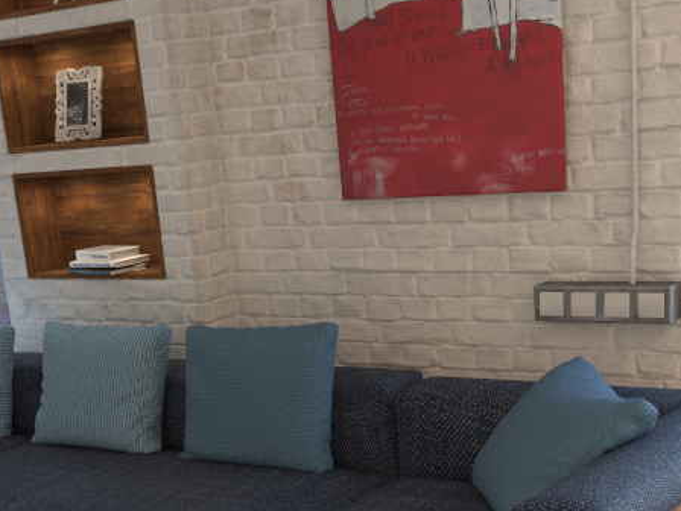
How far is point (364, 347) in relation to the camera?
431 cm

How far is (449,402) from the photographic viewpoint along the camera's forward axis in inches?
143

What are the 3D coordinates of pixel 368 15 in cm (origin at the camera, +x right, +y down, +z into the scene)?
(8, -67, 409)

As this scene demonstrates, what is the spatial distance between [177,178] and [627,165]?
1467 millimetres

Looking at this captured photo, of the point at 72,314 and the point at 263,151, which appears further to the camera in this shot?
the point at 72,314

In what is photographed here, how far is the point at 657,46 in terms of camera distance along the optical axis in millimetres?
3649

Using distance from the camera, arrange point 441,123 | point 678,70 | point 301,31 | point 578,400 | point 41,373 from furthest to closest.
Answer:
point 41,373 → point 301,31 → point 441,123 → point 678,70 → point 578,400

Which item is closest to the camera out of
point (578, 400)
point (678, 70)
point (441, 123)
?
point (578, 400)

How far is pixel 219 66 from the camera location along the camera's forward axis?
4476 mm

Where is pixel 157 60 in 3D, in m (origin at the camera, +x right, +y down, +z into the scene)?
(-0.58, -0.60, 4.39)

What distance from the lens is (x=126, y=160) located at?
4.54 m

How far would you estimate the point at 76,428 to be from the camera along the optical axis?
4187 mm

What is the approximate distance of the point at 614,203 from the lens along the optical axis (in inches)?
148

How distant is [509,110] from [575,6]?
31 centimetres

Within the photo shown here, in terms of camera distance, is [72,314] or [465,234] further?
[72,314]

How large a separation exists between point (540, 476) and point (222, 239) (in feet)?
6.06

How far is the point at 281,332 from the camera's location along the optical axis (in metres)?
3.83

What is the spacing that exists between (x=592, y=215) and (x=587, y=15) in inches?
20.2

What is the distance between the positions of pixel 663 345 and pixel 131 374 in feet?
5.21

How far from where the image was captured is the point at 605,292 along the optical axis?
373 centimetres

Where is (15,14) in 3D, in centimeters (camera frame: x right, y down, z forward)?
(-110, -79, 472)

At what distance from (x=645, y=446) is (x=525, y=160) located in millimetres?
1173
